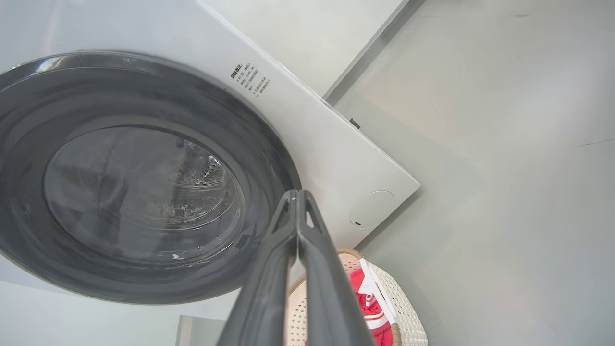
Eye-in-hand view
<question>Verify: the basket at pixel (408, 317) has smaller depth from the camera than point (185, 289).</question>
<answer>Yes.</answer>
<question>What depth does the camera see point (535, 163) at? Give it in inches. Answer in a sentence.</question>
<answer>The range from the camera to point (535, 163) is 16.8 inches.</answer>
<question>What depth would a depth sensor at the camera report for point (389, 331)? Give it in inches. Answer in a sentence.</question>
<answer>From the viewpoint of this photo, point (389, 331) is 16.2 inches away.</answer>
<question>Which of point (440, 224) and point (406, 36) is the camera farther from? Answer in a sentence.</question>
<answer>When point (440, 224) and point (406, 36) are compared by camera distance, the farther is point (406, 36).</answer>
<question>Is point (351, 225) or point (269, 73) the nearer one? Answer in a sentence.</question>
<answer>In this photo, of point (351, 225) and point (269, 73), the one closer to the camera is point (269, 73).</answer>
